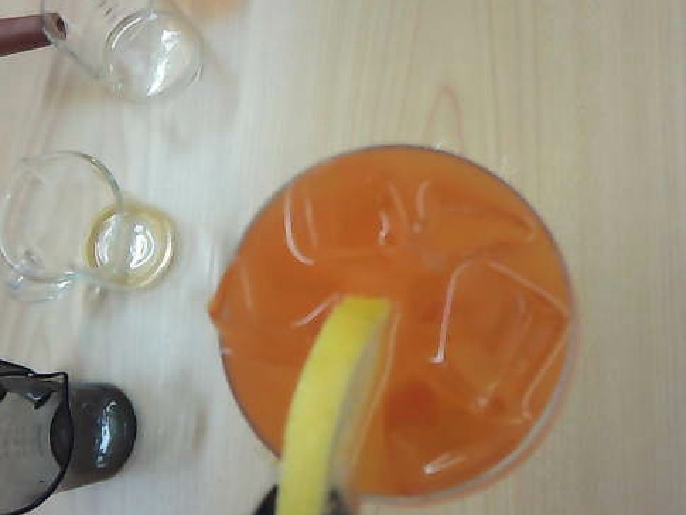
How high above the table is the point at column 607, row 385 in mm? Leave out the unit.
0

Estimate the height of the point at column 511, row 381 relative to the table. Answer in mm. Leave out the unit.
203

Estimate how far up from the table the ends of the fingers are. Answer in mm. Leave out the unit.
217

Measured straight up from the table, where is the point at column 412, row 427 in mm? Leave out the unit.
203

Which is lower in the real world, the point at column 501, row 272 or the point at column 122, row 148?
point at column 122, row 148

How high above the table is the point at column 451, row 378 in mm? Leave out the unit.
204

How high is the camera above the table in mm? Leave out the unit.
314

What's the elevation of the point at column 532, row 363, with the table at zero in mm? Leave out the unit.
202

